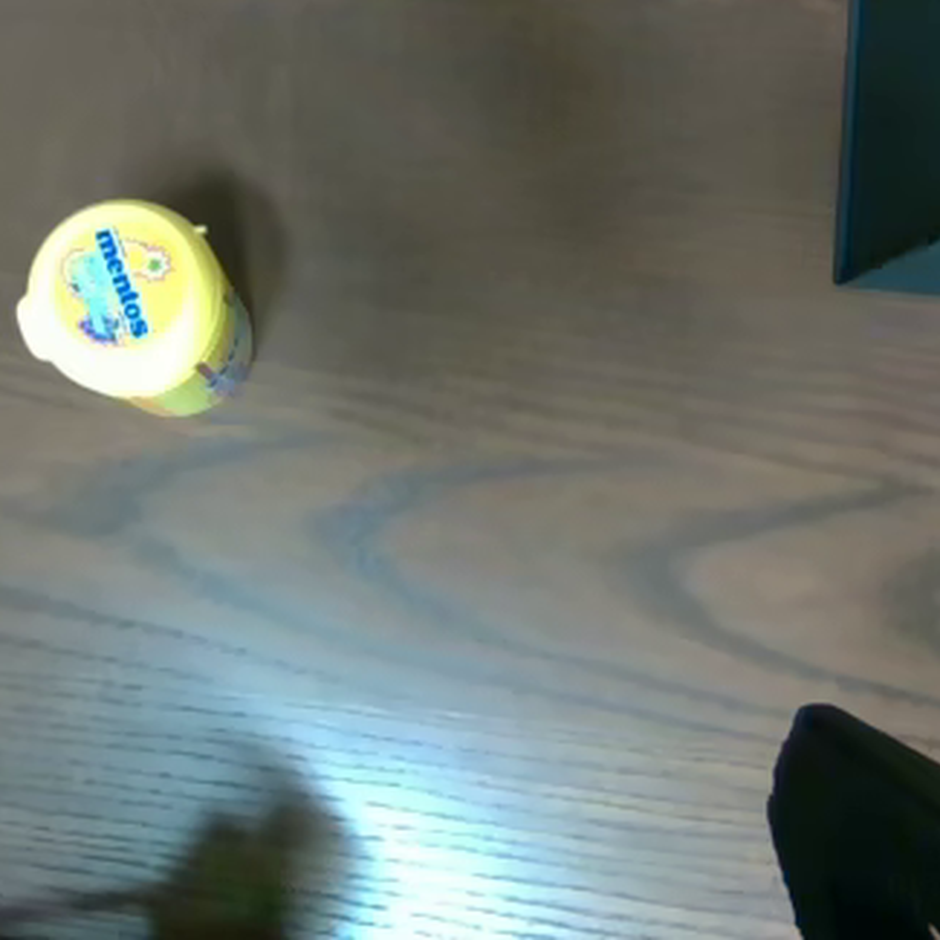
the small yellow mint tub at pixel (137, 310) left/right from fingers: Left 0.05 meters
